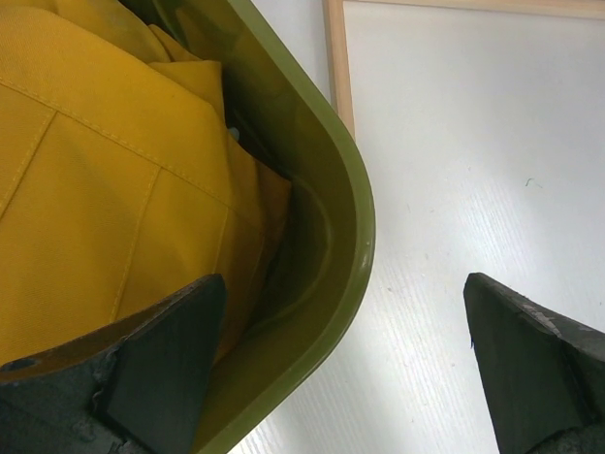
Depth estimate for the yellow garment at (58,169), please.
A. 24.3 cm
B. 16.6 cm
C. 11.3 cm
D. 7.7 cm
B
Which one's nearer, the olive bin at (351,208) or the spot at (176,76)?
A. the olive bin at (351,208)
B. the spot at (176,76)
A
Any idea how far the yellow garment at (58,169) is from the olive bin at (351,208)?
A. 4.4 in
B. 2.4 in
A
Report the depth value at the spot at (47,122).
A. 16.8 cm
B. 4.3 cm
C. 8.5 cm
A
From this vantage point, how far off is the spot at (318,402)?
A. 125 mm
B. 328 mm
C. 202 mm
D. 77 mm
B
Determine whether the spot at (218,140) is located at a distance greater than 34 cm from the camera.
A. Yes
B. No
B
